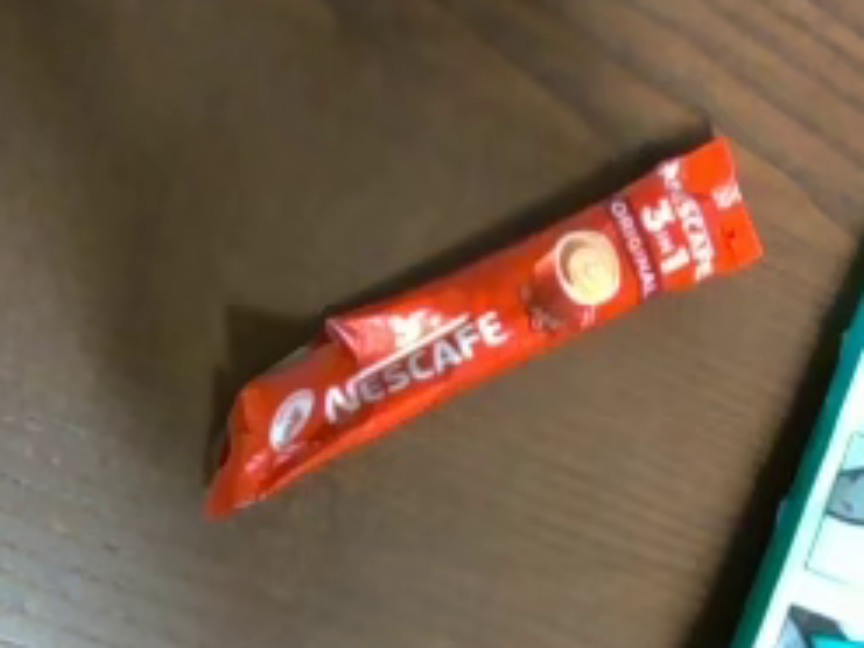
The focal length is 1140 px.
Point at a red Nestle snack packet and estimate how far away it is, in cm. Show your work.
Pixel: (407, 352)
Endpoints: (226, 442), (740, 195)
Span in pixels = sqrt((740 - 226)^2 + (442 - 195)^2) = 570 px
Physical span ≈ 14.3 cm
Depth = focal length * physical span / span in pixels = 1140 * 14.3 / 570 = 28.6 cm
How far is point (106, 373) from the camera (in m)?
0.256
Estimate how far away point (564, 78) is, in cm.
29.3
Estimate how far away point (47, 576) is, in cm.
25.0
